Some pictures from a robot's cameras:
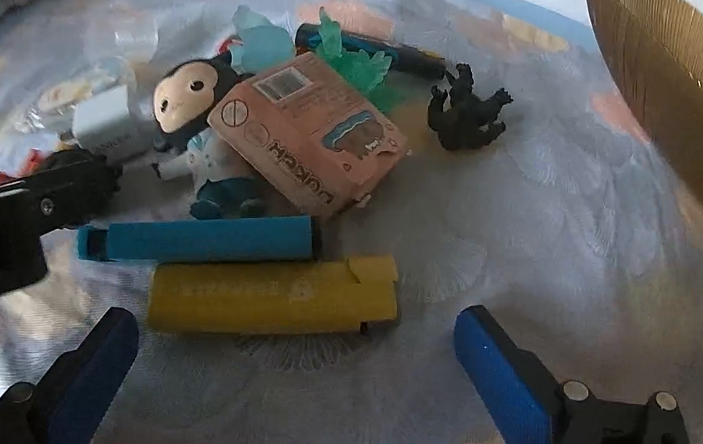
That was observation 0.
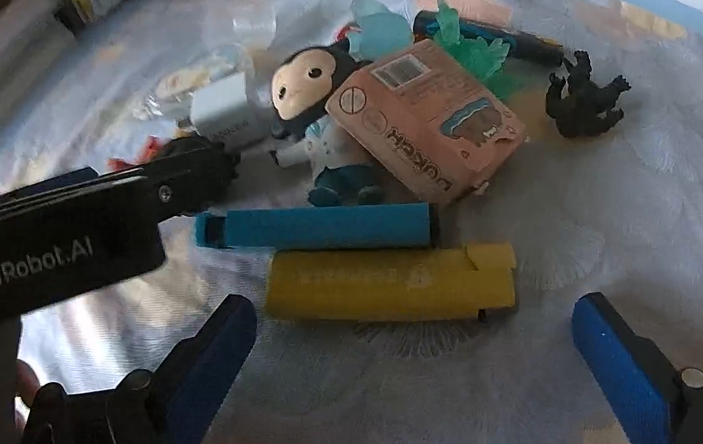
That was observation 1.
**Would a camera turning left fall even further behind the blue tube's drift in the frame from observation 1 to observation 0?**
no

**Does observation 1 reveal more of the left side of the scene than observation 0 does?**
yes

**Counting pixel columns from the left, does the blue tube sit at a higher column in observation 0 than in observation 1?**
no

